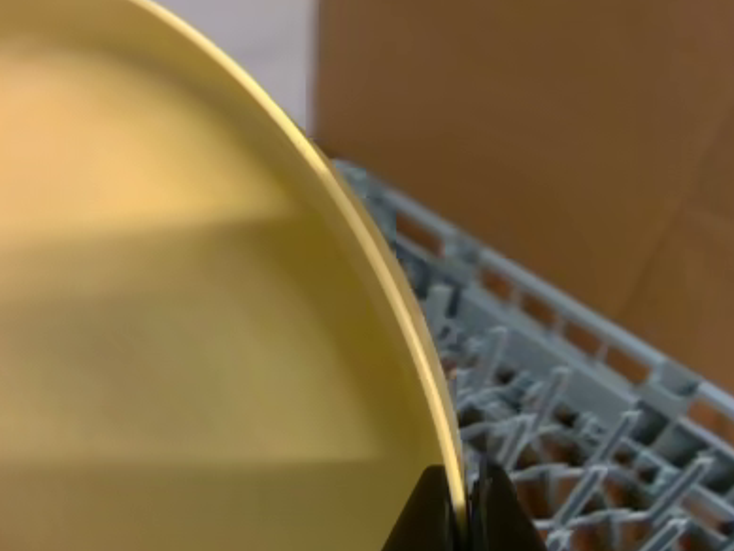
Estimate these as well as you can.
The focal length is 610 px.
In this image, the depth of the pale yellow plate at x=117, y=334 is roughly 15 centimeters.
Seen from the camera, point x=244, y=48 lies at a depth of 58 centimeters.
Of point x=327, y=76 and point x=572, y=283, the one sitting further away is point x=327, y=76.
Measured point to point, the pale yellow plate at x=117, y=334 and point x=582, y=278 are 49 centimeters apart.
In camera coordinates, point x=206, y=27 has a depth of 54 centimeters.
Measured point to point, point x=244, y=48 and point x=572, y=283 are 38 centimeters apart.
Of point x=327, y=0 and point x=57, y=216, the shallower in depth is point x=57, y=216.
